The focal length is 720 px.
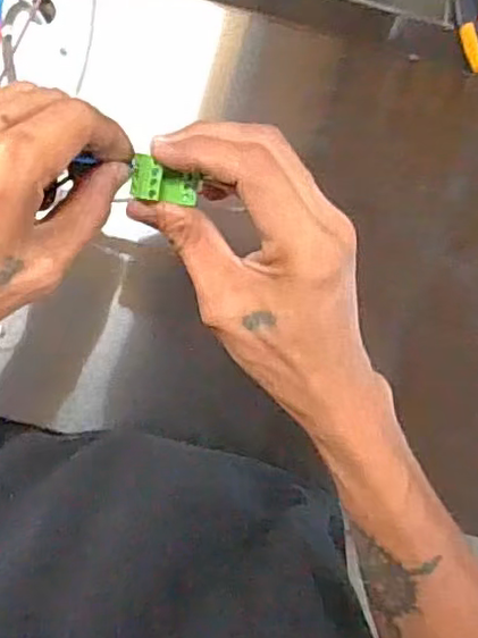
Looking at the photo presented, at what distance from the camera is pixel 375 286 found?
0.584 m

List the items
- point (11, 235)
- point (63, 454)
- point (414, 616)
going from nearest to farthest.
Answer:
1. point (11, 235)
2. point (414, 616)
3. point (63, 454)

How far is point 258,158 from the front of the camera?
0.297 metres

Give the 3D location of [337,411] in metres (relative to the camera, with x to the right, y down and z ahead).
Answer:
(0.045, 0.041, 0.342)

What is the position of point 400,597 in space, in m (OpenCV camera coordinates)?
(0.078, 0.135, 0.379)

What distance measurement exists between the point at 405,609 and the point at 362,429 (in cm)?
9.8

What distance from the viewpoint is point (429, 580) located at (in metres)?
0.376

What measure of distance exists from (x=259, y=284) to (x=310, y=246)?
0.033m

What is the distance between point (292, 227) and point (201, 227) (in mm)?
50

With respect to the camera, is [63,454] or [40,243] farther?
[63,454]

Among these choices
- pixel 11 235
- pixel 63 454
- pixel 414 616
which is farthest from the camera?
pixel 63 454

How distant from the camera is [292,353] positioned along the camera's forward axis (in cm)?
32.4

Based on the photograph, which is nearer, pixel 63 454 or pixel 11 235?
pixel 11 235

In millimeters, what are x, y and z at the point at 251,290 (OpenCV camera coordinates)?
(5, -14, 326)

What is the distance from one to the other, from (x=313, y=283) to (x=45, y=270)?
0.367ft

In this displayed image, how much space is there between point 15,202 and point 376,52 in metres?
0.366

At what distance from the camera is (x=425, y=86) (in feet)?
1.739

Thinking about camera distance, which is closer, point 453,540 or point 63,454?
point 453,540

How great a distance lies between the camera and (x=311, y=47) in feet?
1.735

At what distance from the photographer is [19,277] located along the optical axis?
0.271m

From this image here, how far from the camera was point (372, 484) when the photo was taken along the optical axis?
1.162 feet

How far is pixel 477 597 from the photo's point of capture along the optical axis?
1.256 feet

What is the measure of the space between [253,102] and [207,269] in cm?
25.8
